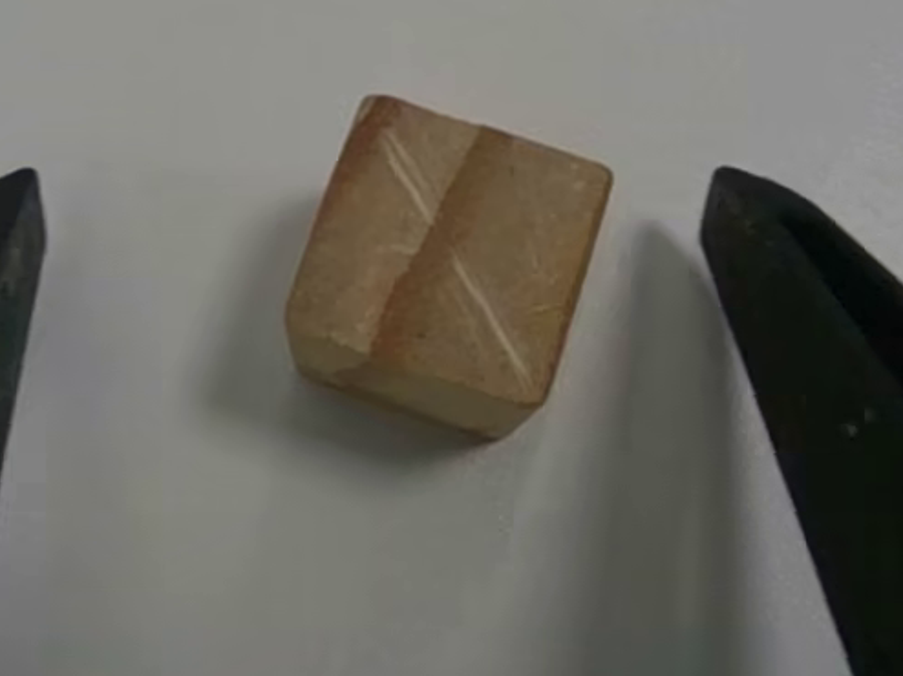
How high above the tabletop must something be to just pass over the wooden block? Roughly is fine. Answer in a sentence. Measured up from the tabletop, the highest point of the wooden block is at 3 cm.
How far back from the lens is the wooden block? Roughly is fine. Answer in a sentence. The wooden block is at a depth of 11 cm.
